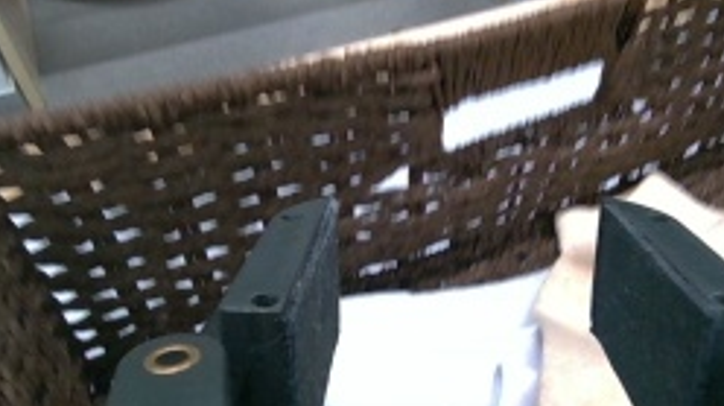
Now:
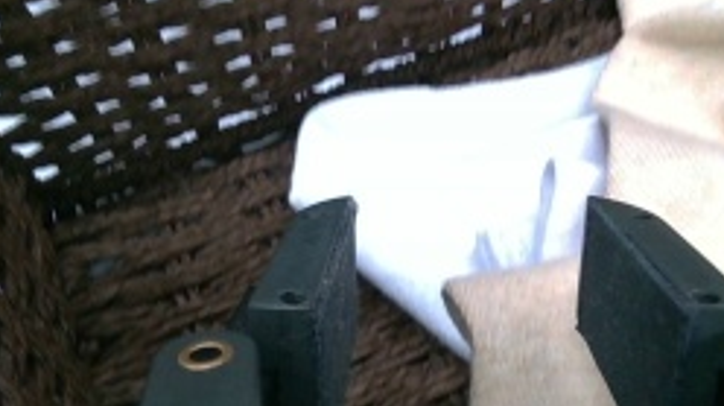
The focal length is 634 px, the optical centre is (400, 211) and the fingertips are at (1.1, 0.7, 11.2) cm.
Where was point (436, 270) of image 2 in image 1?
out of view
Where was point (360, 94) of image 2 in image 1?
[352, 297]
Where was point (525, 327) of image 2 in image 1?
out of view
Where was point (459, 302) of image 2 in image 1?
out of view
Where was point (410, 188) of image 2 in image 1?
[390, 378]
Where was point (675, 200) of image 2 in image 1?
[591, 399]
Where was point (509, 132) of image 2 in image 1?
[469, 334]
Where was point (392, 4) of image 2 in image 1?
[382, 230]
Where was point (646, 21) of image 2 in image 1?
[576, 248]
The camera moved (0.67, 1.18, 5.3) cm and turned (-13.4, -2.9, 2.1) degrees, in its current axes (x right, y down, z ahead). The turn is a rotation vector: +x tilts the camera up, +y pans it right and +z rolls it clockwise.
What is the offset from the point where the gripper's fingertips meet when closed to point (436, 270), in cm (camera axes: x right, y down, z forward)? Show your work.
Match in image 1: out of view, so can't triangulate
Depth by eye: about 15.9 cm
Right of the camera = (x - centre x) * depth / focal length = (436 - 400) * 15.9 / 634 = 0.9 cm
Down from the camera = (y - centre y) * depth / focal length = (270 - 211) * 15.9 / 634 = 1.5 cm
Offset = (right, down, depth) - fingertips = (0.9, 1.5, 15.9) - (1.1, 0.7, 11.2) = (-0.2, 0.8, 4.7) cm
Would the fingertips close on that exact spot? no
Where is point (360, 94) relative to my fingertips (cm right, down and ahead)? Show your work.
Match in image 1: (352, 297)
Lens distortion: small
Without the rotation = (352, 297) rotated by (13.4, 2.9, -2.1) degrees = (385, 149)
Shift in y = 149 - 94 = 55 px
Pixels from centre = 149 - 211 = -62 px
Depth = (focal length * move down - pixels from centre * move ahead) / shift = (634 * 1.18 - (-62) * 5.3) / 55 = (748.12 - (-328.6)) / 55 = 1076.72 / 55 = 19.6 cm
Right of the camera = (x - centre x) * depth / focal length = (360 - 400) * 19.6 / 634 = -1.2 cm
Down from the camera = (y - centre y) * depth / focal length = (94 - 211) * 19.6 / 634 = -3.6 cm
Offset = (right, down, depth) - fingertips = (-1.2, -3.6, 19.6) - (1.1, 0.7, 11.2) = (-2.3, -4.3, 8.4) cm
Would the fingertips close on that exact spot? no
